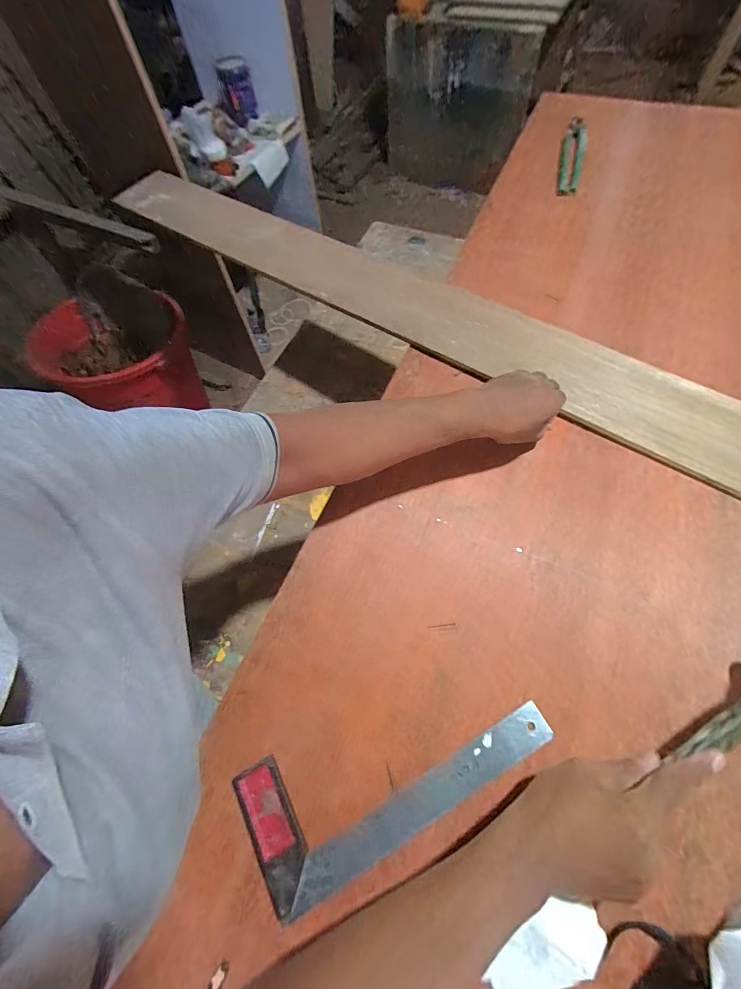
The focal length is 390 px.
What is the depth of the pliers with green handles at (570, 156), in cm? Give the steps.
Edges: (577, 116), (567, 195)
True span ≈ 16.5 cm
Span in the image = √((577 − 567)² + (195 − 116)²) = 80 px
Depth = focal length × true span ÷ span in the image = 390 × 16.5 ÷ 80 = 80.4 cm
